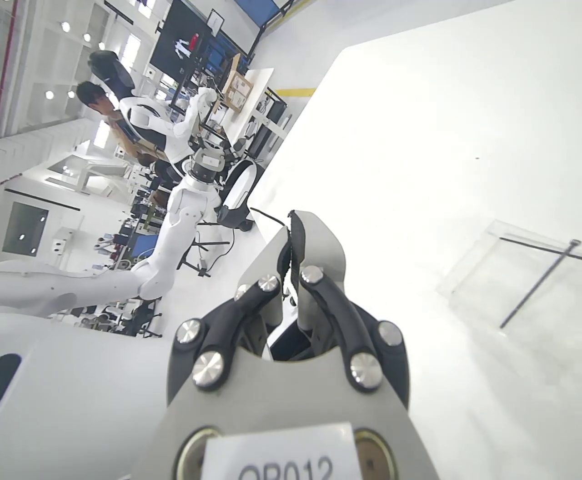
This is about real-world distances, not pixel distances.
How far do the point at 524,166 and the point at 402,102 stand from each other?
236 mm

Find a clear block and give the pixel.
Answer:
(482,277)

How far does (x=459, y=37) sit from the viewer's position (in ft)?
1.123

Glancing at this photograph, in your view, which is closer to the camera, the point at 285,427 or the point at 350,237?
the point at 285,427

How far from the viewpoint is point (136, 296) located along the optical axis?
628 millimetres

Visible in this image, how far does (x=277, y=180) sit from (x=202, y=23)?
202.30 inches

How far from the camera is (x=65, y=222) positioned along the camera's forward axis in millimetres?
4169

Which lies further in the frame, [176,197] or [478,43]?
[176,197]

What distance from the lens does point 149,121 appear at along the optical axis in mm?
1380

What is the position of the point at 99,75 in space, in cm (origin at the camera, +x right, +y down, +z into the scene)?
(-128.0, -100.0, 131.7)

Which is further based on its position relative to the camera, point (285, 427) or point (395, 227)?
point (395, 227)

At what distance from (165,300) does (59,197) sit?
120.86 inches

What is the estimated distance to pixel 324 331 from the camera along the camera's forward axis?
3.12 inches

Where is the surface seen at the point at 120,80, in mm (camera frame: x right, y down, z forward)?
(-1175, -993, 1359)

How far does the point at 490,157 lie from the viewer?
25.6 centimetres

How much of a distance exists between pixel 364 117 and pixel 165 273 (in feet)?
2.336

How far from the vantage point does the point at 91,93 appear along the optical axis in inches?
65.95

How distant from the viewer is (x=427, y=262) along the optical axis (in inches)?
10.54
